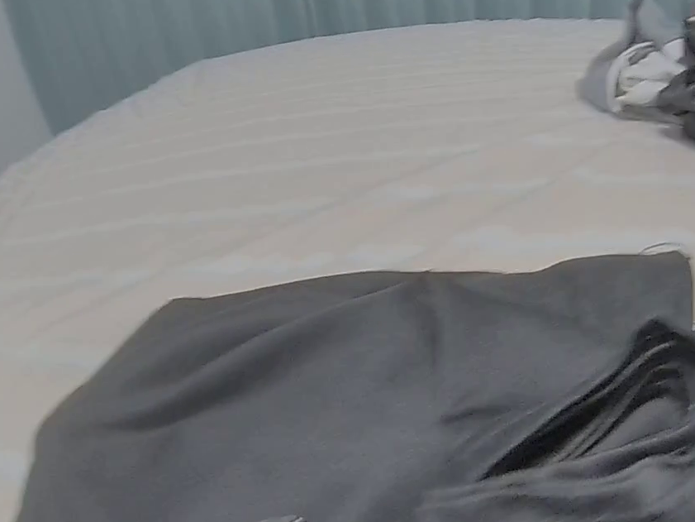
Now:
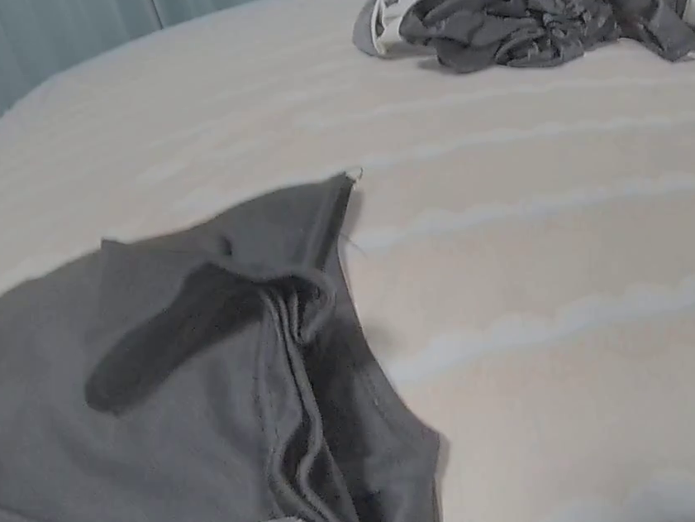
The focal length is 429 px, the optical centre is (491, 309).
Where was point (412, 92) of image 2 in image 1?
[675, 164]
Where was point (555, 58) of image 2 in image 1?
out of view
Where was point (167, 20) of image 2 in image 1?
[318, 26]
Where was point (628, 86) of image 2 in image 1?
out of view
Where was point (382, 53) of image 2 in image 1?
[616, 111]
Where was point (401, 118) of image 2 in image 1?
[681, 192]
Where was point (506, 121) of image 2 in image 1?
out of view
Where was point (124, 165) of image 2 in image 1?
[352, 171]
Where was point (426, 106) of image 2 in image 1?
out of view
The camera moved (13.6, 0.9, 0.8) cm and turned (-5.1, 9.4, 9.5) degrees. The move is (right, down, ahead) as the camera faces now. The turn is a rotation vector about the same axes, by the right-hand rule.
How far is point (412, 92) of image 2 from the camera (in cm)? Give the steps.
Same point in image 1: (675, 164)
Lens distortion: too large to triangulate
Depth by eye ≈ 32.2 cm
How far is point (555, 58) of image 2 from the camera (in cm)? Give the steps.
Same point in image 1: out of view, so can't triangulate
Depth by eye ≈ 34.9 cm
